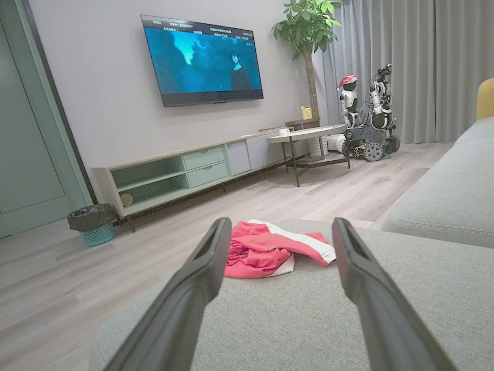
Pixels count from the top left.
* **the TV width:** 0.72 m
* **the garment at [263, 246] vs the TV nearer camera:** the garment
